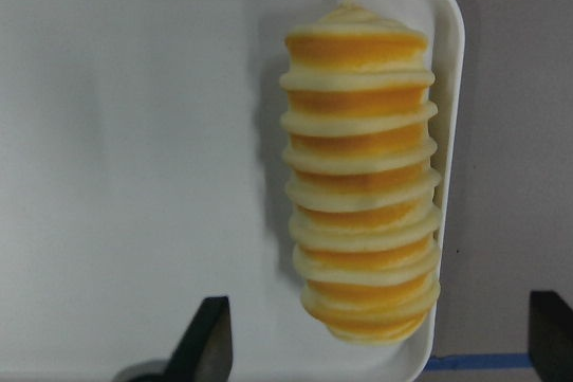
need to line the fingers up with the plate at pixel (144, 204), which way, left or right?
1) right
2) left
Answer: 2
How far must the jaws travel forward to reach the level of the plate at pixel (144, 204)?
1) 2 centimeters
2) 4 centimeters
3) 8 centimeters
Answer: 3
